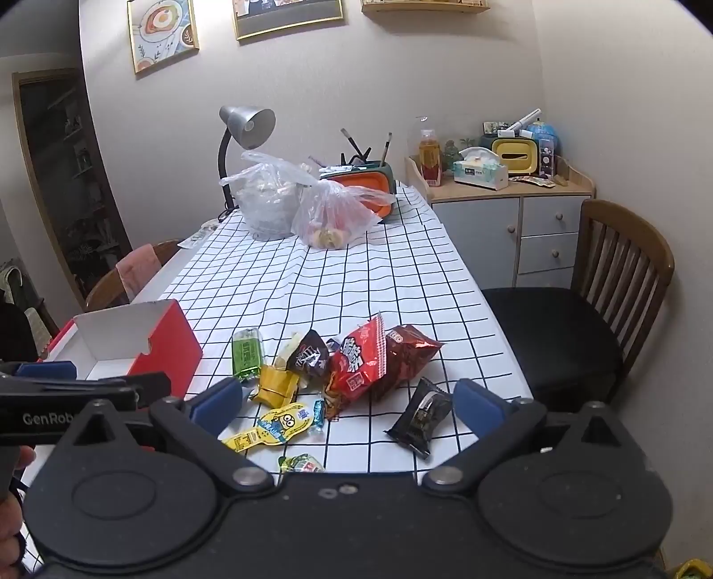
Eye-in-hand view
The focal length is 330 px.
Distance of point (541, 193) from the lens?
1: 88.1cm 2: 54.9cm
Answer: 1
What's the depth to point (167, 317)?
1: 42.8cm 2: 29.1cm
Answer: 1
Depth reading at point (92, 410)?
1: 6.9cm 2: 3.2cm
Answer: 1
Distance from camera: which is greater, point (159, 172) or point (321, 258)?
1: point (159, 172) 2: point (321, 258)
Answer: 1
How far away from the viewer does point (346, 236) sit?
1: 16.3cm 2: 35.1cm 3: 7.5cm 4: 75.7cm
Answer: 4
